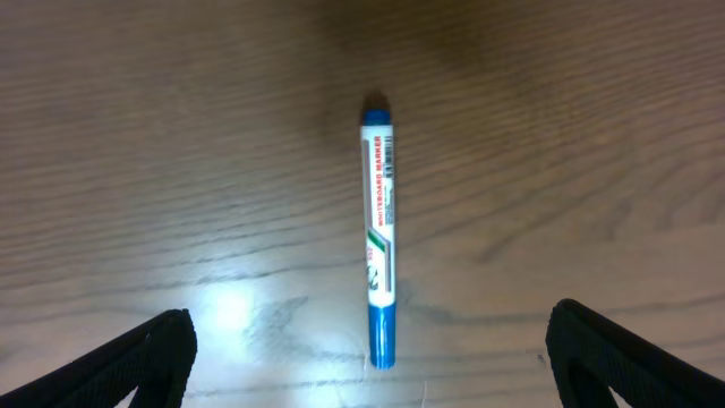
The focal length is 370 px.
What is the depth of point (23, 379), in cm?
20.3
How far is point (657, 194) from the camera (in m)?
0.214
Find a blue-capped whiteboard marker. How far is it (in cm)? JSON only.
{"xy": [376, 130], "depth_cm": 17.8}
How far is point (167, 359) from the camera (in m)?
0.085
